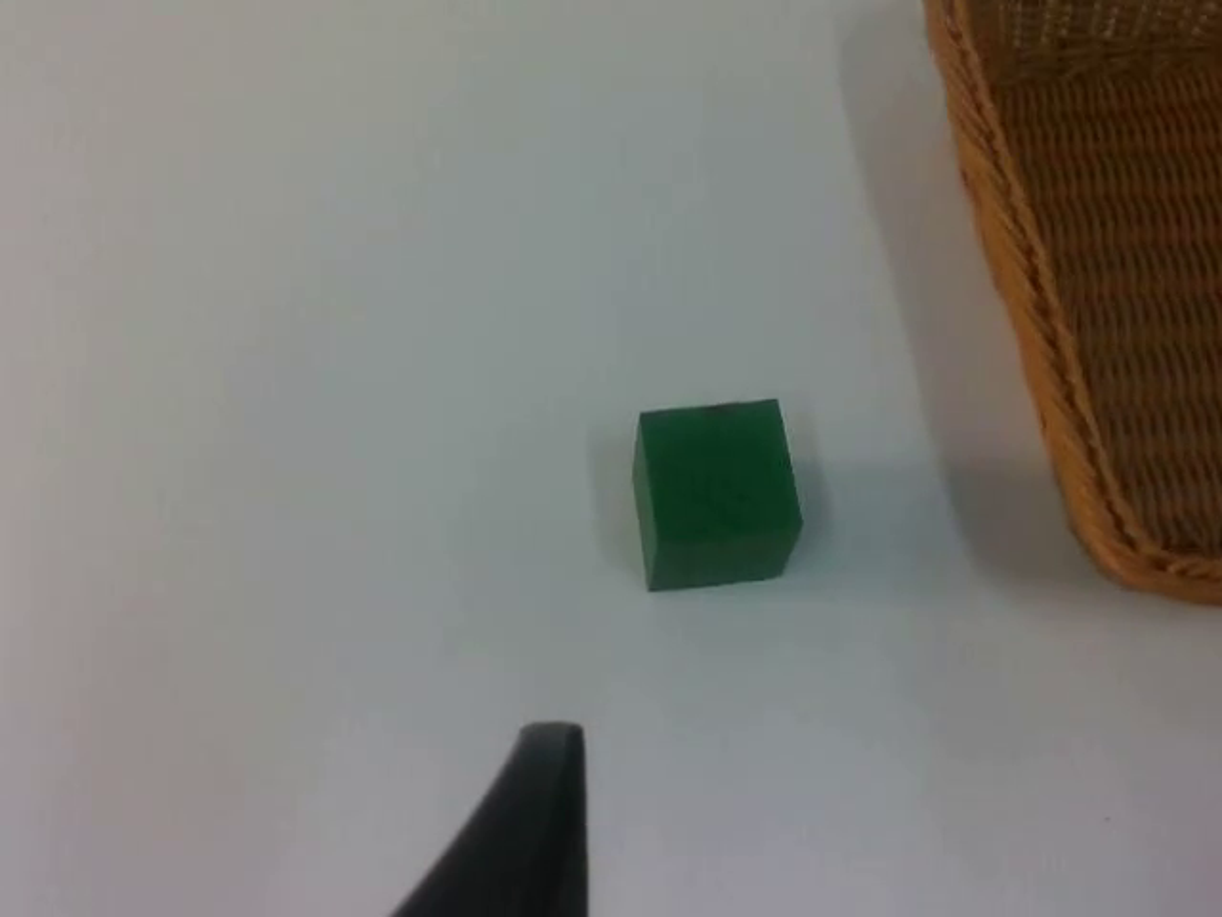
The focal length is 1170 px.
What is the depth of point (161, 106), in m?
0.51
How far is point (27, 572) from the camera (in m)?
0.41
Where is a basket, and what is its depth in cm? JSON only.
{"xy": [1083, 104], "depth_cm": 51.2}
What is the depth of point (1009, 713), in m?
0.40
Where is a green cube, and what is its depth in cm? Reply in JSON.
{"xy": [718, 514], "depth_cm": 37.9}
